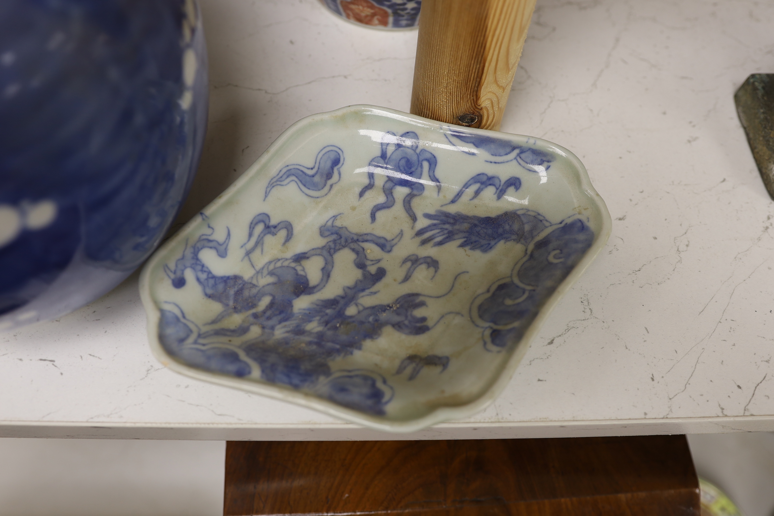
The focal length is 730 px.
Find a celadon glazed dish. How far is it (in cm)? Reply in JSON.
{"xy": [376, 268], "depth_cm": 41.9}
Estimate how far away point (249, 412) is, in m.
0.397
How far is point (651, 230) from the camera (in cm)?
47.4
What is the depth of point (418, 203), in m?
0.436
